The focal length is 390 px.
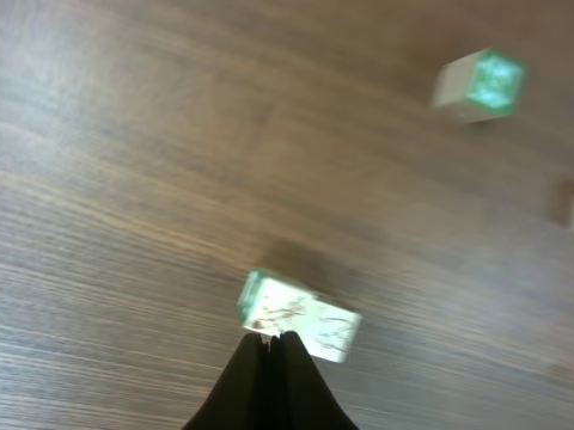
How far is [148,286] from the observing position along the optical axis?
0.214 metres

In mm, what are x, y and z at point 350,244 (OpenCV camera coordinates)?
(39, 18, 243)

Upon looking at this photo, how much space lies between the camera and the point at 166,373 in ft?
0.727

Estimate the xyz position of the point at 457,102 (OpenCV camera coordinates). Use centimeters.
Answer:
(10.1, -6.7, 23.3)

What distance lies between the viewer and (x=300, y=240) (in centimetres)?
23.4

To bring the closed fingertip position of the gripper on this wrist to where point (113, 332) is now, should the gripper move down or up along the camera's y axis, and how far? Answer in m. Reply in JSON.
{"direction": "down", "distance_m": 0.032}

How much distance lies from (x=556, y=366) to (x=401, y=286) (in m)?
0.153

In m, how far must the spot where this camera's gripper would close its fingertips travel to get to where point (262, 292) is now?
0.106

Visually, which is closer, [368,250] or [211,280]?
[211,280]

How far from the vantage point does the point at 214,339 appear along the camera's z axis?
0.227 metres

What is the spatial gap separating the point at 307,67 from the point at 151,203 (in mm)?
118

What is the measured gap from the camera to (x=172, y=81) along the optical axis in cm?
20.6

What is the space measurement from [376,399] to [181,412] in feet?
0.416

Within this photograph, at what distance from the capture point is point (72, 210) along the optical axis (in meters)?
0.199

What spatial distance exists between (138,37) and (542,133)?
0.266m

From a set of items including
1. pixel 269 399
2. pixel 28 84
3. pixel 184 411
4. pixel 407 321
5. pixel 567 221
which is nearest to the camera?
pixel 269 399

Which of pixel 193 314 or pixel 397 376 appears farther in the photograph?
pixel 397 376

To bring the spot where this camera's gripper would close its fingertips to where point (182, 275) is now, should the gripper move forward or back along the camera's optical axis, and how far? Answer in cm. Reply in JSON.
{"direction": "forward", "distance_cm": 12.3}

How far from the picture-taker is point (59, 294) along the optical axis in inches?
7.94

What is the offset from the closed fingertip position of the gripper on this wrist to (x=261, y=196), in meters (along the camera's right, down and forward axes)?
(-0.011, -0.045, 0.130)

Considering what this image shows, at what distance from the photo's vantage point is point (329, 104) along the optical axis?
230 mm

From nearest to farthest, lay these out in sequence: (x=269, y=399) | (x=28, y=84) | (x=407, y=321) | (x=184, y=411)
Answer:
(x=269, y=399)
(x=28, y=84)
(x=184, y=411)
(x=407, y=321)

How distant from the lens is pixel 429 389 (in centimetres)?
27.1

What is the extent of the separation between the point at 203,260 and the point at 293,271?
5.4 centimetres

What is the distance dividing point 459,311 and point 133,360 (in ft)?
0.700

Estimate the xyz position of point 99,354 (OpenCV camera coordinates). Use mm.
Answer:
(-104, 78, 211)

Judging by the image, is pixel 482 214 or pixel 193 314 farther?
pixel 482 214
